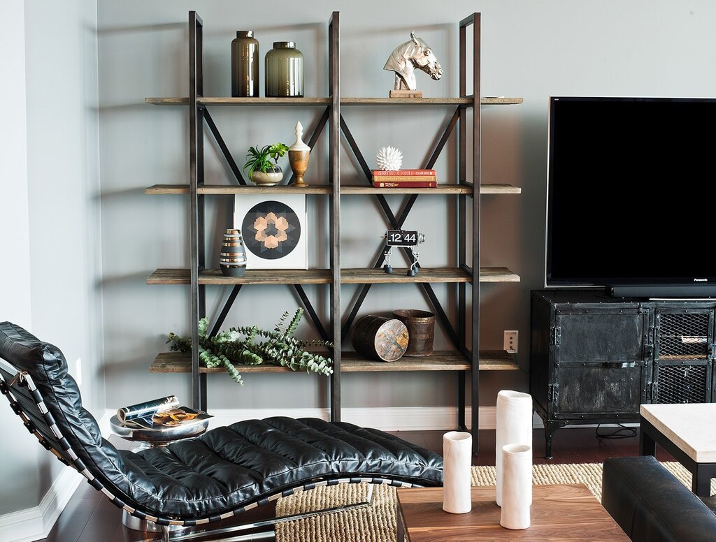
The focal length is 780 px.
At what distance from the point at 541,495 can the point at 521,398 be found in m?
0.34

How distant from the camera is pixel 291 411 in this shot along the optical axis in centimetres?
412

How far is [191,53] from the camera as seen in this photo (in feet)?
11.6

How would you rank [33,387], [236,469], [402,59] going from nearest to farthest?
[33,387] < [236,469] < [402,59]

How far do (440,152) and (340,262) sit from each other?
0.76m

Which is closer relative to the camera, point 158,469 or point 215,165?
point 158,469

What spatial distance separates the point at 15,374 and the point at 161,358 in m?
1.61

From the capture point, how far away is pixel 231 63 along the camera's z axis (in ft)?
12.3

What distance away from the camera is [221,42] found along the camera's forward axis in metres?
3.90

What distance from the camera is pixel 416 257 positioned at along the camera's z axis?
3.90m

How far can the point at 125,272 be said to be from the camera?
399cm

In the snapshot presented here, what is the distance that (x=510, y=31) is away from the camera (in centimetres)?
393

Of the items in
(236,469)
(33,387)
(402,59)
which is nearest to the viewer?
(33,387)

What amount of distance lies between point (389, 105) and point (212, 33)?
95 cm

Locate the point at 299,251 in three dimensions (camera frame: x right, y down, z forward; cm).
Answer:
(-30, -10, 397)

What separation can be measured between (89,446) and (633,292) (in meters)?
2.56

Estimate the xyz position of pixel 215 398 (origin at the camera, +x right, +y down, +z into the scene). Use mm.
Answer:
(-746, 669, 4094)

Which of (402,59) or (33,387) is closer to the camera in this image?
(33,387)

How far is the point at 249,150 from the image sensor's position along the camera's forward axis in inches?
152

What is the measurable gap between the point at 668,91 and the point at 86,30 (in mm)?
2904

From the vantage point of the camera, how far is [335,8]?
3895 mm

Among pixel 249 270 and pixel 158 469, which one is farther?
pixel 249 270

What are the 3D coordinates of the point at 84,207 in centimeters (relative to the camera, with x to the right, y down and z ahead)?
(-129, -30, 369)
